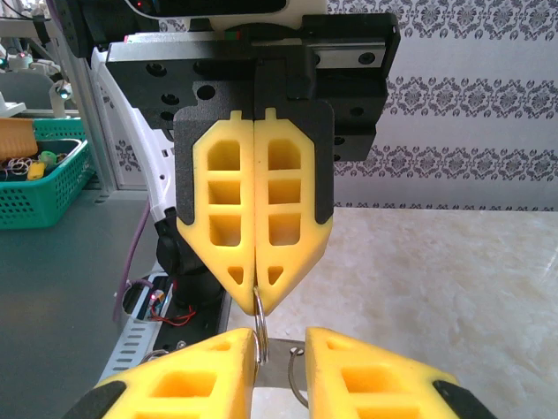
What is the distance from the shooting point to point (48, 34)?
685 mm

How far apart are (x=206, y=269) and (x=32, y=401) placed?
22.1cm

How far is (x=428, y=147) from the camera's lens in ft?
2.292

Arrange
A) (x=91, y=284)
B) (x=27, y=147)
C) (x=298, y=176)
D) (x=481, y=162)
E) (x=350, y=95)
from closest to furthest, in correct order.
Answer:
(x=298, y=176)
(x=350, y=95)
(x=91, y=284)
(x=27, y=147)
(x=481, y=162)

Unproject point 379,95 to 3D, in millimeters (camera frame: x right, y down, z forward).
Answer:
(40, -45, 138)

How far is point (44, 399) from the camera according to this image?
0.357 m

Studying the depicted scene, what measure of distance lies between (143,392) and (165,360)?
11 mm

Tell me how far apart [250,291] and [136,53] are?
0.089 m

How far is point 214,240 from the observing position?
0.373 ft

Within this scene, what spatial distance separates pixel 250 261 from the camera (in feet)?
0.362

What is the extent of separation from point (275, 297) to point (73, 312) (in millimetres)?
451

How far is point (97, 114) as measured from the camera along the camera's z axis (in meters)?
0.653

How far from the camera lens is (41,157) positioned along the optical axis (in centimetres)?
58.4

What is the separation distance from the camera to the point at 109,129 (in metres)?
0.680

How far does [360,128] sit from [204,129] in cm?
7.5

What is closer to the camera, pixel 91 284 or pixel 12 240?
pixel 91 284

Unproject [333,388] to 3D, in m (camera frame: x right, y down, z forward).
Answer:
(0.010, 0.032, 0.061)

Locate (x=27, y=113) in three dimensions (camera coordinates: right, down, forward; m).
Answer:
(-0.816, -0.311, 1.120)

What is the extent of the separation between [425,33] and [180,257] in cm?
54.4

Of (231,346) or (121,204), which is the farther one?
(121,204)

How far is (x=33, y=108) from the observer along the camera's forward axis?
1.157 metres

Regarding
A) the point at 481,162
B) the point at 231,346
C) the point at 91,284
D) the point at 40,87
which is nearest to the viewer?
the point at 231,346
